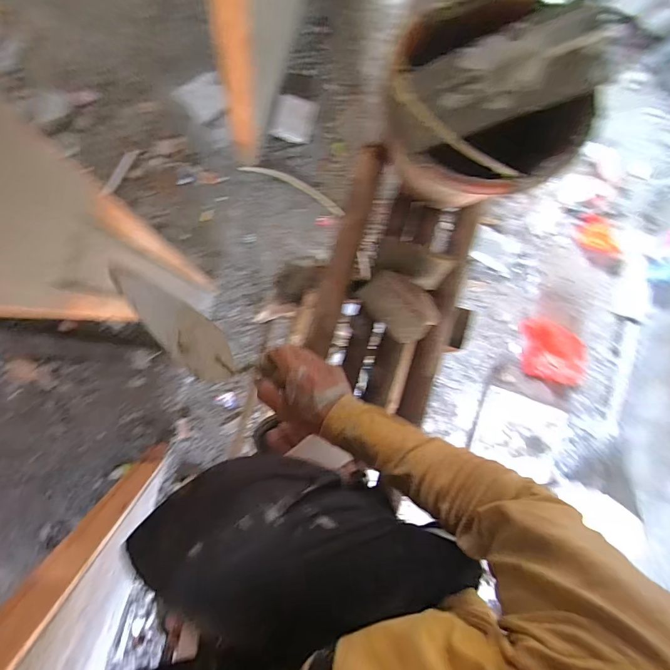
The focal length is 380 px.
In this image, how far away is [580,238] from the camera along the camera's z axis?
2415 millimetres

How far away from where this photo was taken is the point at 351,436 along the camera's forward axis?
39.8cm

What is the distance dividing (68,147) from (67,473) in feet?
5.914

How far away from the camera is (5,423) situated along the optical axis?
2.050m

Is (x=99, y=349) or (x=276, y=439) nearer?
(x=276, y=439)

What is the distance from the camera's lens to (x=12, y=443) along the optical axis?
205.0 cm

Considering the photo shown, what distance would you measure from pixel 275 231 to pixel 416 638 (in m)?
2.269

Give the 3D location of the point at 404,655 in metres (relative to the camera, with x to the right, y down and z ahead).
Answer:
(0.039, 0.178, 0.210)

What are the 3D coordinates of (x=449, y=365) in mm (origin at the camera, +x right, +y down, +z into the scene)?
(779, 211, 2576)

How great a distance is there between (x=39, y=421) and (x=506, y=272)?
2.920m

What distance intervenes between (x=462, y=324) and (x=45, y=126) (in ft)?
8.079

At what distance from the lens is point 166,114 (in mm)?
2282

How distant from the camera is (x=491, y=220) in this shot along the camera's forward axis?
101.48 inches

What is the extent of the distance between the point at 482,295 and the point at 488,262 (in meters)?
0.228

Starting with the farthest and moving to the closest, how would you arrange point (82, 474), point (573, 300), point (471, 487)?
point (573, 300) → point (82, 474) → point (471, 487)

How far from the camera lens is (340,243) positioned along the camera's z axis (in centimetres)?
66.5

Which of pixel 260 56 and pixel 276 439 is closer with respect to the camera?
pixel 276 439

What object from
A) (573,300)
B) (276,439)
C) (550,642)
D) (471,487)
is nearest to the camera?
(550,642)

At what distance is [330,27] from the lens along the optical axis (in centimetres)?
227.6

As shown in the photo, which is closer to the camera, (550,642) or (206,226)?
(550,642)

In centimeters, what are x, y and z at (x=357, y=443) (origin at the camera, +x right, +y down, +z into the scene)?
(2.3, 11.4, 39.7)

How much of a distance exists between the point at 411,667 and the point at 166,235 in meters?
2.475

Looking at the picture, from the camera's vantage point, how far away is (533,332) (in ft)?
8.221
